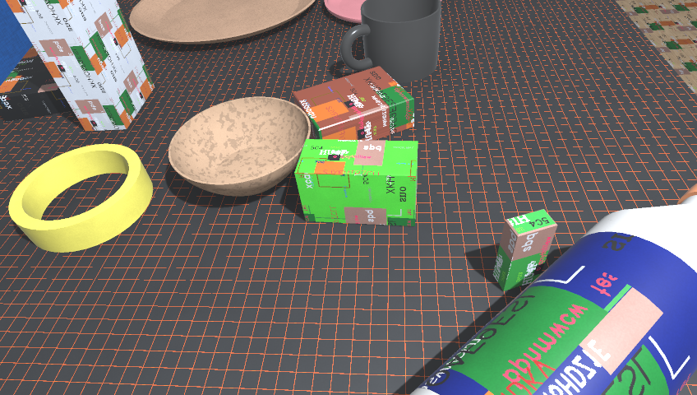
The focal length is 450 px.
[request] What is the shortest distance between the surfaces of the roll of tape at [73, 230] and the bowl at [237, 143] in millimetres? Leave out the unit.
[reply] 28
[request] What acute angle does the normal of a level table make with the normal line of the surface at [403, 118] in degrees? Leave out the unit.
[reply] 90
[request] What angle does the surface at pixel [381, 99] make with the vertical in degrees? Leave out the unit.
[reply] 90
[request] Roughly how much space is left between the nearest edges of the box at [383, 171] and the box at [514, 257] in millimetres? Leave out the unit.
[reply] 60
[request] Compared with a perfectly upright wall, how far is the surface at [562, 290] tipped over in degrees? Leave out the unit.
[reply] 60
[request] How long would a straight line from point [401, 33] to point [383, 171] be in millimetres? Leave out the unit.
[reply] 181
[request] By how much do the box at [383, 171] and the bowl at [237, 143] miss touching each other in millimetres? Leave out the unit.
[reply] 5
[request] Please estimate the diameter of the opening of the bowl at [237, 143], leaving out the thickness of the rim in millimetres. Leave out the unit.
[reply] 103
